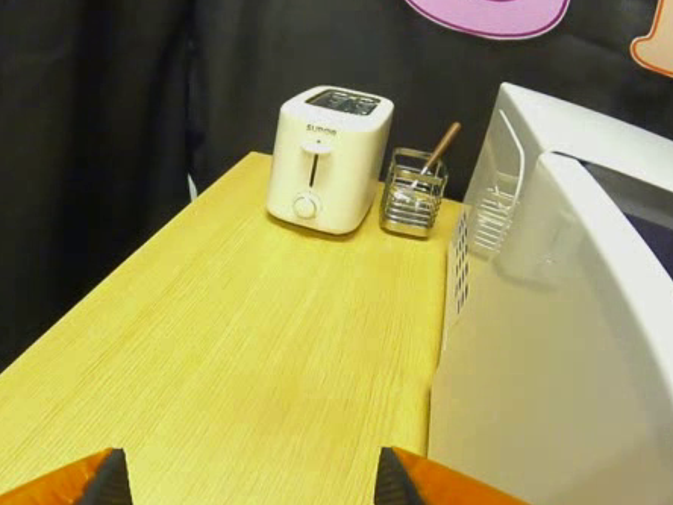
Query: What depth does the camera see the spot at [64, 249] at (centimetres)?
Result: Around 64.4 cm.
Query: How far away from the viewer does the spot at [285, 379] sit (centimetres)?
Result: Roughly 38.9 cm from the viewpoint.
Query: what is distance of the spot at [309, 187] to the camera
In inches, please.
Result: 22.8 in from the camera.
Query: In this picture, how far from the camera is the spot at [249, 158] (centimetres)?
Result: Depth: 80.2 cm.
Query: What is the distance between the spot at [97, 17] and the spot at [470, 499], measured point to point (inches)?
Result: Around 29.3 in.
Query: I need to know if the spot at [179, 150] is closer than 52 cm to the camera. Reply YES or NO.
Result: NO
